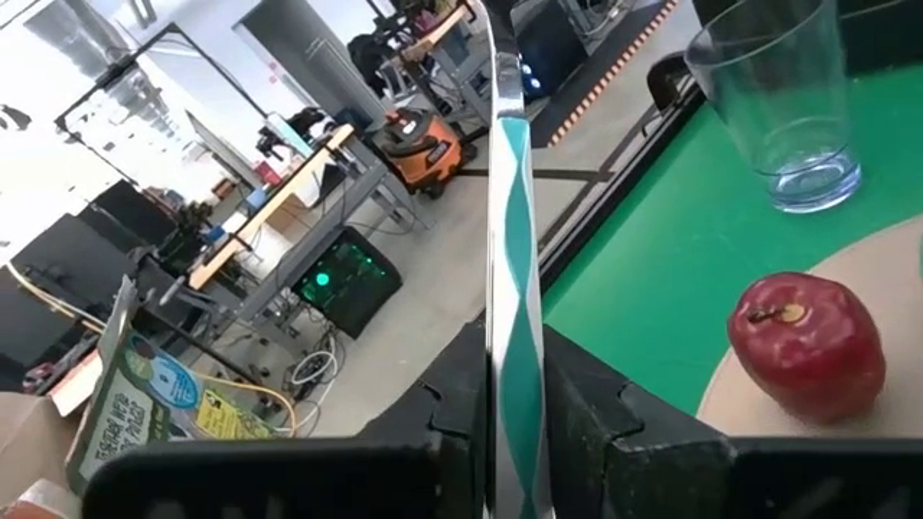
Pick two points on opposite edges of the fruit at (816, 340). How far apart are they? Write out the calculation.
True span ≈ 6.0 cm
Edges: (765, 391), (857, 300)
Span in the image = √((857 - 765)² + (391 - 300)²) = 129 px
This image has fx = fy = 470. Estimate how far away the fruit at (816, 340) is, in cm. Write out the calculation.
Distance = focal length · true span / span in the image = 470 · 6.0 / 129 = 21.9 cm
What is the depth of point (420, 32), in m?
3.396
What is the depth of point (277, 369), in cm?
313.9
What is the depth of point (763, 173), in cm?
34.9
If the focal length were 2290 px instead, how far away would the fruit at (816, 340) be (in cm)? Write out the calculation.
Distance = focal length · true span / span in the image = 2290 · 6.0 / 129 = 106.5 cm
